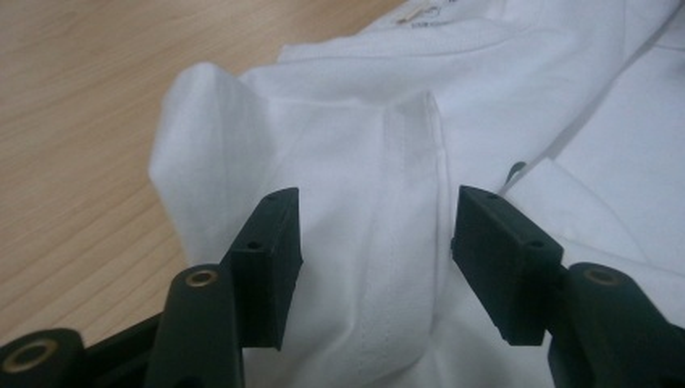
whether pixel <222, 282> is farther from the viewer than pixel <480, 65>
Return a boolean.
False
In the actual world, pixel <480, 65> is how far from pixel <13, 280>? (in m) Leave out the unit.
0.223
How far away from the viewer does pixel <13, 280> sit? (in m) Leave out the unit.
0.138
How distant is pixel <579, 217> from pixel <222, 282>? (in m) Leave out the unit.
0.122
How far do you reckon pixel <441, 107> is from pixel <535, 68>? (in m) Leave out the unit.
0.053
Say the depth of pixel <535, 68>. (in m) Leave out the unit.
0.169
